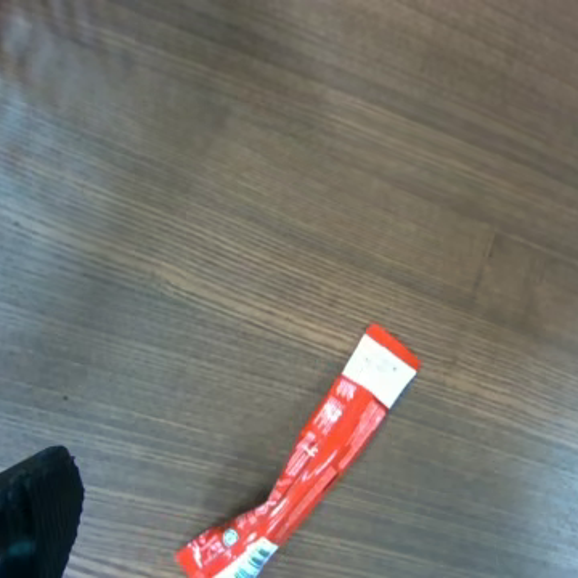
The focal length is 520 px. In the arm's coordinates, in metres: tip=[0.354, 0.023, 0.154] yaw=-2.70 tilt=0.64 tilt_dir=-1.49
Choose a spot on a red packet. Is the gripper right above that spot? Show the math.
Red packet: at (228, 553)
Going straight down, the gripper lands at: (249, 403)
Offset right in the picture ≈ -0.007 m
Offset up in the picture ≈ -0.067 m
Picture right, in the arm's axes = (cos(yaw), sin(yaw)) = (cos(-2.70), sin(-2.70)) = (-0.904, -0.427)
Picture up, in the arm's axes = (-sin(yaw), cos(yaw)) = (0.427, -0.904)
Move = offset right · picture right + offset up · picture up = -0.007 · (-0.904, -0.427) + (-0.067) · (0.427, -0.904) = (-0.022, 0.064) m
Target = tip + move = (0.354, 0.023) + (-0.022, 0.064) = (0.332, 0.087) m
Distance to move = √((-0.022)² + 0.064²) = 0.068 m
Lined up (within 0.02 m)? 0.068 ≥ 0.02, so no
